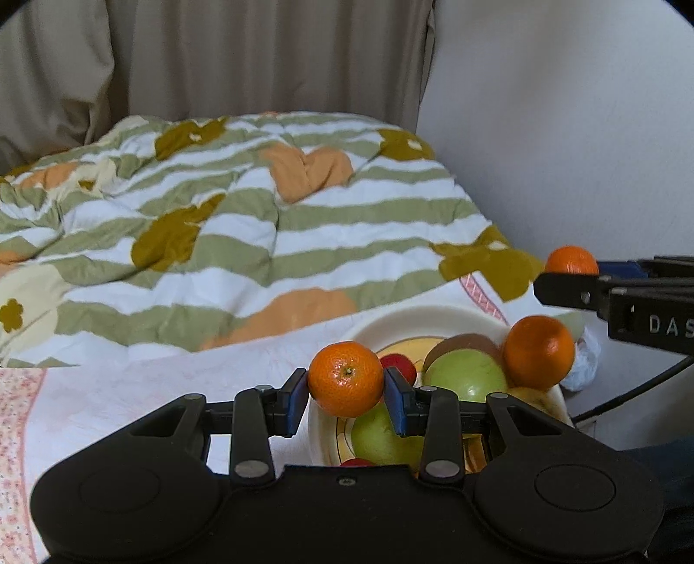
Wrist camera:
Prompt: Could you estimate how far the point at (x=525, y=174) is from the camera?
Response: 0.719 meters

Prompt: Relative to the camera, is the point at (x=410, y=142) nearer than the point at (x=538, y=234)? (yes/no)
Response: no

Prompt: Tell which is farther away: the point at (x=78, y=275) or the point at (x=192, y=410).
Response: the point at (x=78, y=275)

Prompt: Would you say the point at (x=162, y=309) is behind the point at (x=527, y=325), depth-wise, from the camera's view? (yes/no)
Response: yes

